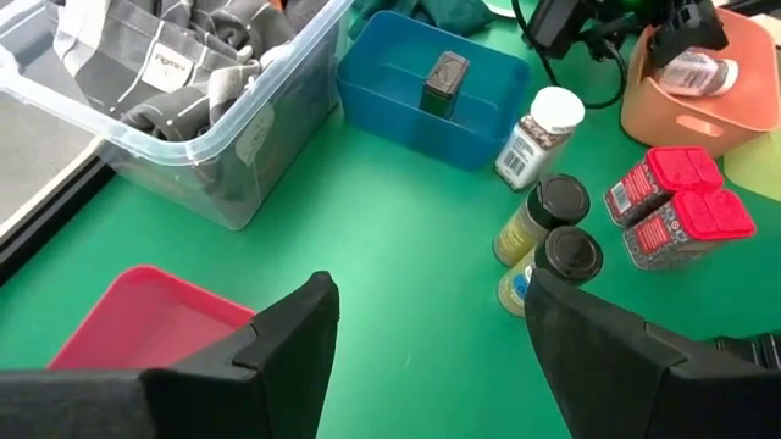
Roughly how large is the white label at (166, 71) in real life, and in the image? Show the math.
Physical size: about 2.8 cm
Opposite edges: (158, 87), (176, 53)
Apparent size = sqrt((176 - 158)^2 + (87 - 53)^2) = 38 px
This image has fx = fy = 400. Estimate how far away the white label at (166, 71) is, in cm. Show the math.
Distance = focal length * physical size / apparent size = 400 * 2.8 / 38 = 29.5 cm
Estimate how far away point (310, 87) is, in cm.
36.3
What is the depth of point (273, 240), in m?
0.377
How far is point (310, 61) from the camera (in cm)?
33.6
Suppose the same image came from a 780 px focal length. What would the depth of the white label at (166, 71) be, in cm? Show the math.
Distance = focal length * physical size / apparent size = 780 * 2.8 / 38 = 57.5 cm
